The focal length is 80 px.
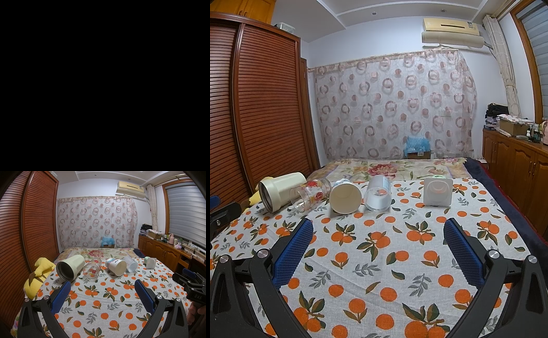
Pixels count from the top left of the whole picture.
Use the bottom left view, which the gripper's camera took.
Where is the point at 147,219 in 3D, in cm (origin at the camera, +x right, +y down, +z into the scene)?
(142.2, -127.5, 202.8)

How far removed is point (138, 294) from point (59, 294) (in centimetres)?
10.3

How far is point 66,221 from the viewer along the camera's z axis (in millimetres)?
1904

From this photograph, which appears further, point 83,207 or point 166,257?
point 83,207

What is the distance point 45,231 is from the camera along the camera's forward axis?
845 mm

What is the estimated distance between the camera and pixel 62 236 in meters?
2.058

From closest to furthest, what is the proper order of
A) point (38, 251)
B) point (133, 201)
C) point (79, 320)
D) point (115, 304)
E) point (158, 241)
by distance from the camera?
point (79, 320), point (115, 304), point (38, 251), point (158, 241), point (133, 201)

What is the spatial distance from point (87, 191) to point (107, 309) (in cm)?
253.9

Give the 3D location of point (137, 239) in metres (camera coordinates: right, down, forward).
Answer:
(1.096, -0.599, 2.299)

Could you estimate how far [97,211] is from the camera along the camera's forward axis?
190.3 cm

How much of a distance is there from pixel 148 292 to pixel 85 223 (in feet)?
7.345

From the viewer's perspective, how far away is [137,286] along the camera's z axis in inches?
3.91

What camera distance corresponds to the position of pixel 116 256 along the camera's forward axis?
4.031 feet

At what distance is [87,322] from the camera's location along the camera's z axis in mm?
151

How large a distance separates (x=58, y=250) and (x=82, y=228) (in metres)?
1.047

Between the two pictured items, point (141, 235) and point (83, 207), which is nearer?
point (83, 207)

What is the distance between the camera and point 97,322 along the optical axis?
15.4 cm
